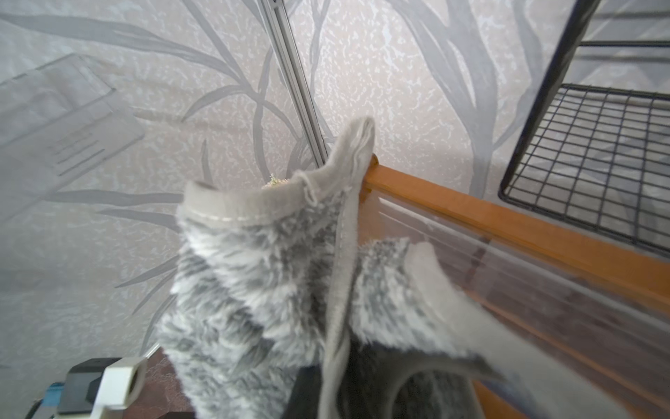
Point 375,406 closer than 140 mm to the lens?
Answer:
yep
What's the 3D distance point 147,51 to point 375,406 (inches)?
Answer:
19.1 in
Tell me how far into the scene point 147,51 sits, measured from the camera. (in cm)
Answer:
35.0 cm
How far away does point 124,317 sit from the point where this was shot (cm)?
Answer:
46.3 cm
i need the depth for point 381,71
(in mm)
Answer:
401 mm
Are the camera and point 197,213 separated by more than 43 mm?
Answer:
yep
